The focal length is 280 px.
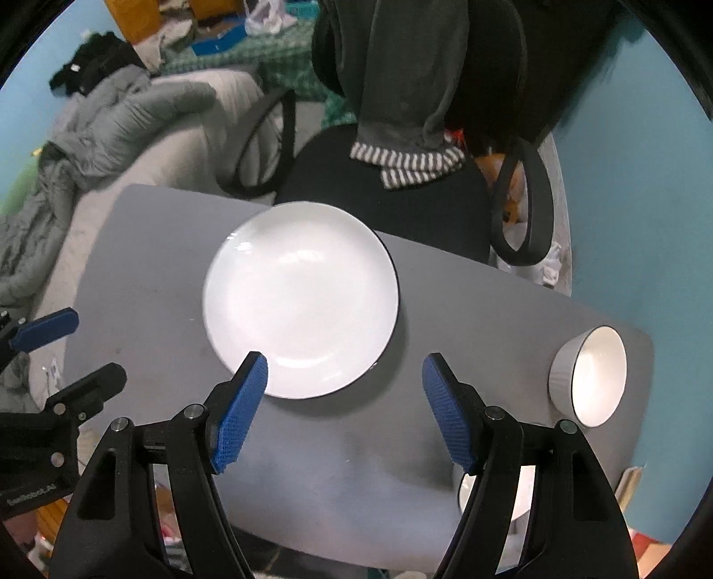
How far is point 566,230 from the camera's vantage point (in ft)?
1.922

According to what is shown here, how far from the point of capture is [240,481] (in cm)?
22.6

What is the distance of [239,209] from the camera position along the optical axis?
0.989 ft

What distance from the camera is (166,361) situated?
0.852 ft

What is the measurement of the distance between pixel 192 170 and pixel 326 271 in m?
0.765

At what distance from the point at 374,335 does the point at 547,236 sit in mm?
337

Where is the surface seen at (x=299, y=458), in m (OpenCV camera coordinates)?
(-0.045, 0.168, 0.232)

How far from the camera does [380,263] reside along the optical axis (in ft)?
0.771

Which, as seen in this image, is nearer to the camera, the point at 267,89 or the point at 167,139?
the point at 167,139

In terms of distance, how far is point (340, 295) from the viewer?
0.255m

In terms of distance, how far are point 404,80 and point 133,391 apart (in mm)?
711

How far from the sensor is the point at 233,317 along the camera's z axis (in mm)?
245

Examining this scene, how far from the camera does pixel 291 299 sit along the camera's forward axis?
0.258 m

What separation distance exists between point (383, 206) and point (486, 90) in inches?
13.64

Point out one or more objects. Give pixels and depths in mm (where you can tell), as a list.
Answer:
- plate (301,298): 258 mm
- ribbed bowl (588,374)

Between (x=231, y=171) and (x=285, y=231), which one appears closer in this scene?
(x=285, y=231)

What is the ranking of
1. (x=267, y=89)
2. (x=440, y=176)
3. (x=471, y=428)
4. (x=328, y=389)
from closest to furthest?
(x=471, y=428) → (x=328, y=389) → (x=440, y=176) → (x=267, y=89)

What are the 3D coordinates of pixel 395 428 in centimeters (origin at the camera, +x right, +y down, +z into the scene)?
(4.9, 13.4, 23.6)
